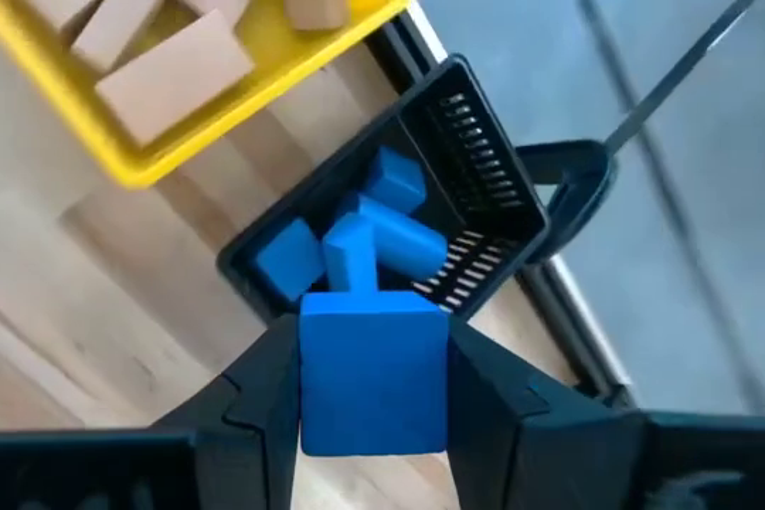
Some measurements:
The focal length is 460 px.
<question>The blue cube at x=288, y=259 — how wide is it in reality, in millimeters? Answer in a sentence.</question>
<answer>The estimated width of the blue cube at x=288, y=259 is 32 mm.</answer>
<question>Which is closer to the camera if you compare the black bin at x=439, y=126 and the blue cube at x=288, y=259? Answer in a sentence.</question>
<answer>Of the black bin at x=439, y=126 and the blue cube at x=288, y=259, the camera is closer to the blue cube.</answer>
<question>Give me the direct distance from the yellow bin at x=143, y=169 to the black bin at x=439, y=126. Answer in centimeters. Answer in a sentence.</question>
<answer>Taking depth into account, the yellow bin at x=143, y=169 and the black bin at x=439, y=126 are 16.5 cm apart.</answer>
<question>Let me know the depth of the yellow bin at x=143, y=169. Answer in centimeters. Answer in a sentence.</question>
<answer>Relative to the camera, the yellow bin at x=143, y=169 sits at a depth of 17.0 cm.</answer>
